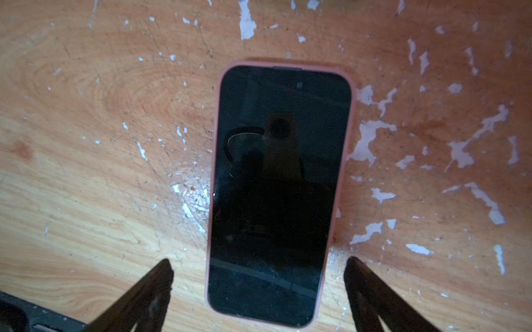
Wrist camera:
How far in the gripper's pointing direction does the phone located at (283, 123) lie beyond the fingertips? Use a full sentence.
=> The forward distance from the fingertips along the approach axis to the phone located at (283, 123) is 1.6 in.
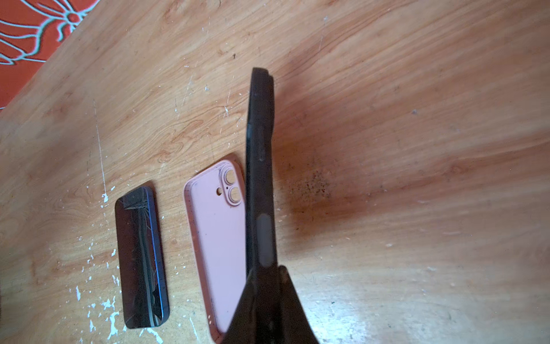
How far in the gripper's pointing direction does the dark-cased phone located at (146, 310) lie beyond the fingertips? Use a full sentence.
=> The forward distance from the fingertips along the approach axis to the dark-cased phone located at (146, 310) is 2.5 in.
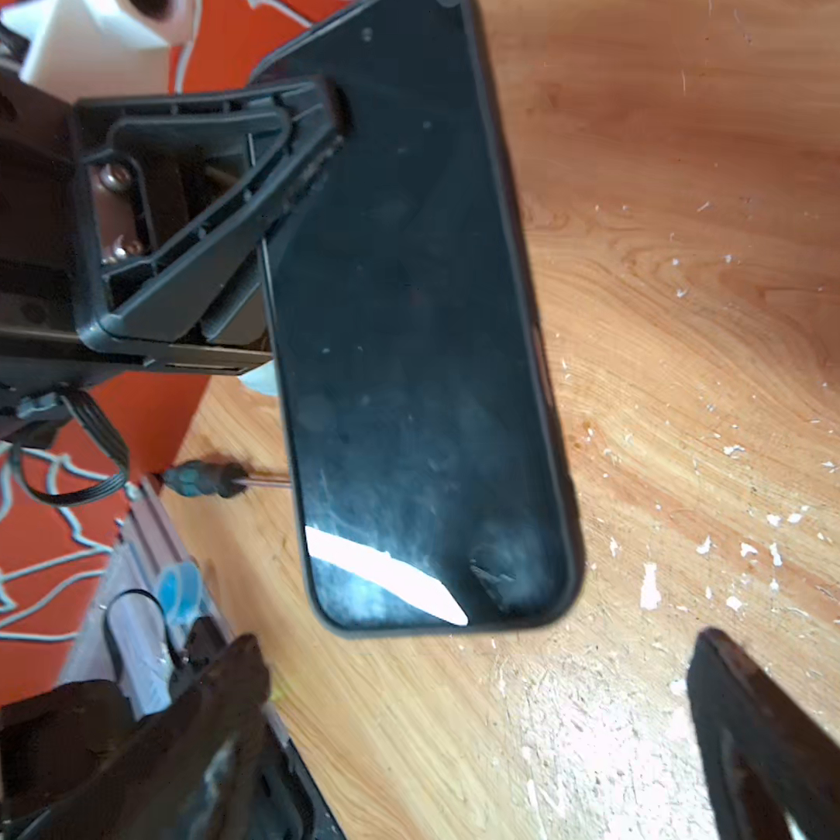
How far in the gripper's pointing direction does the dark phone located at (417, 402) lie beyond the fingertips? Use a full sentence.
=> The forward distance from the fingertips along the approach axis to the dark phone located at (417, 402) is 1.6 in.
